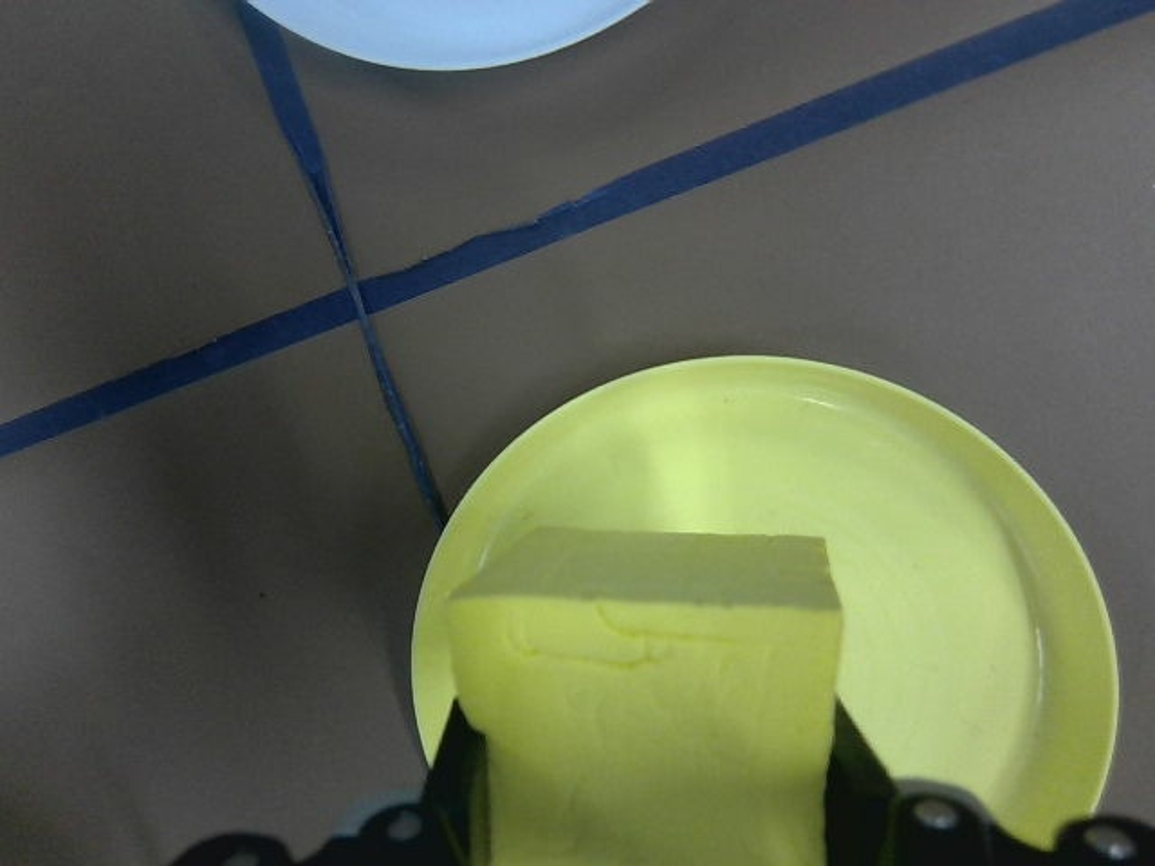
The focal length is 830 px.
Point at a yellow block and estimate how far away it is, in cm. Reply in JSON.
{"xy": [652, 697], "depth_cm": 13.3}
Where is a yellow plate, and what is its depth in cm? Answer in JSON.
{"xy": [941, 540], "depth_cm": 23.3}
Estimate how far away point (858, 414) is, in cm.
22.9
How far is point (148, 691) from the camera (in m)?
0.288
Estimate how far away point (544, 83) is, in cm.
23.5
